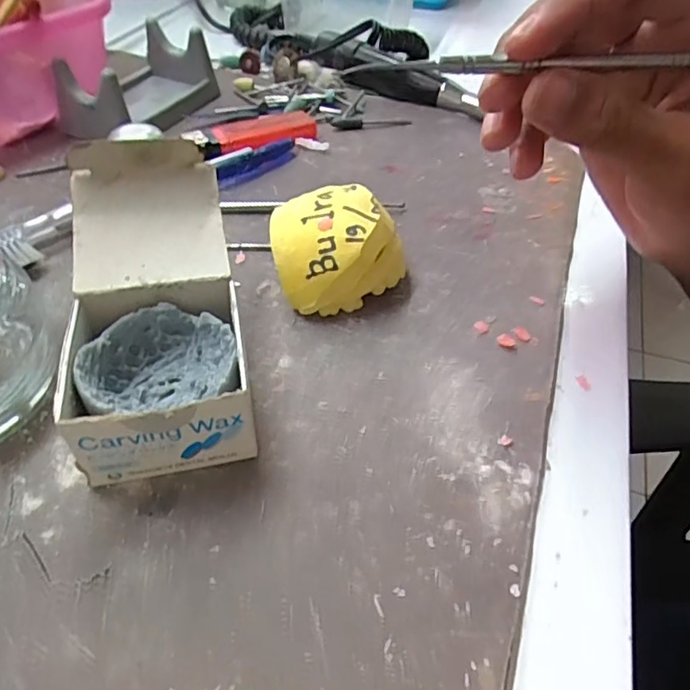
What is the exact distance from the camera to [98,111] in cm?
32.0

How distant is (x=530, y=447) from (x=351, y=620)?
0.280ft

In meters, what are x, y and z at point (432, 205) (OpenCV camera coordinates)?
(0.047, -0.075, 0.305)

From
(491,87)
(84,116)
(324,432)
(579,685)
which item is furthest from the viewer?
(84,116)

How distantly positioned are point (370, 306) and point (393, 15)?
0.432 meters

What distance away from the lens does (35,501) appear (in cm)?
17.8

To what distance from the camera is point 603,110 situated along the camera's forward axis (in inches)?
6.81

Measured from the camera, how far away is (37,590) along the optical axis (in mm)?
160

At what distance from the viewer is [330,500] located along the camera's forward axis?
182mm

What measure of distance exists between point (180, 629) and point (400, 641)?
59 millimetres

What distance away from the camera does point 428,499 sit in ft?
0.603

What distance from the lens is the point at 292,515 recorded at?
177 millimetres

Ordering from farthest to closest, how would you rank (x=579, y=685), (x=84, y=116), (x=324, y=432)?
(x=84, y=116) → (x=324, y=432) → (x=579, y=685)

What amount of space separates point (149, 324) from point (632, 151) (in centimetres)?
17.0

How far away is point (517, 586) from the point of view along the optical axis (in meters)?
0.165

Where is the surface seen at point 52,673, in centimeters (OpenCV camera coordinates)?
(-7.5, 8.4, 14.6)

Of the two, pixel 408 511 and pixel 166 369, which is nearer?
pixel 408 511

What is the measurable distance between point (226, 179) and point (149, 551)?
0.675 feet

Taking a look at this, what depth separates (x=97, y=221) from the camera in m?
0.207

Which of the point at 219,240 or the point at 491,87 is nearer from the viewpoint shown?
the point at 491,87

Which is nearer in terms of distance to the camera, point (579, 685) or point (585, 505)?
point (579, 685)

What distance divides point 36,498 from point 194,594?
6.1cm

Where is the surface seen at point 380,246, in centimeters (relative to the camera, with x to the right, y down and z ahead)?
(1.5, -4.0, 23.3)
